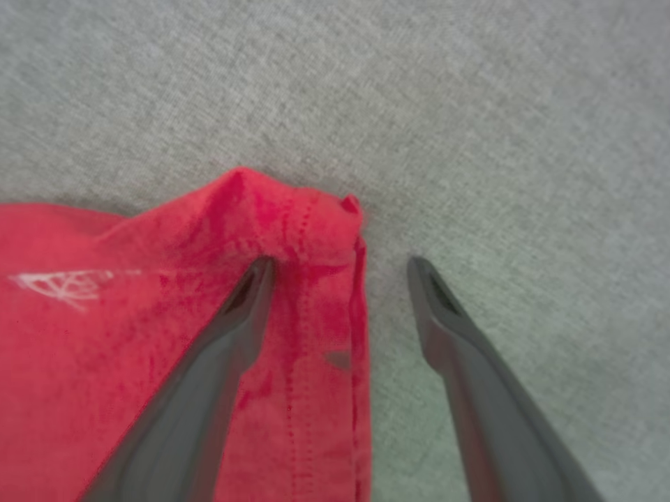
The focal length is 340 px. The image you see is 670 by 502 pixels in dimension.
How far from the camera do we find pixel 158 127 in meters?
0.080

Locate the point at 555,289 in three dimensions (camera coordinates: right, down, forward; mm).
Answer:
(66, 12, 101)

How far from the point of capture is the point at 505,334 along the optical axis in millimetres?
101

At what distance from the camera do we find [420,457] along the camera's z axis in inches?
4.19

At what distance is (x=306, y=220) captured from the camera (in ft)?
0.278

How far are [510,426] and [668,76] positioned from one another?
0.374ft

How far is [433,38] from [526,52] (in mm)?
27

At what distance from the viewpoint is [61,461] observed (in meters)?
0.092

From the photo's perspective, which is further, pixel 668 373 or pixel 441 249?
pixel 668 373

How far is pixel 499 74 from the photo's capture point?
0.089 metres

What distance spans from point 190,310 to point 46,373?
0.041m

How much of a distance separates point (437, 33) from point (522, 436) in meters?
0.092

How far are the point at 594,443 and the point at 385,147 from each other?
0.410 feet

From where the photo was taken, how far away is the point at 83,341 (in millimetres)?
87

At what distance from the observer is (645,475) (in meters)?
0.123

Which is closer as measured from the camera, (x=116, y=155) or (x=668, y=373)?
(x=116, y=155)

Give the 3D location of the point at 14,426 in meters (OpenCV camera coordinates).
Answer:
(-0.087, 0.048, 0.089)

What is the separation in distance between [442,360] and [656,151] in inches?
3.67

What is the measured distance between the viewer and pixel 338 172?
0.087 m

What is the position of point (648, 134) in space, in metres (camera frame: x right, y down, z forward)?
(0.094, -0.035, 0.098)
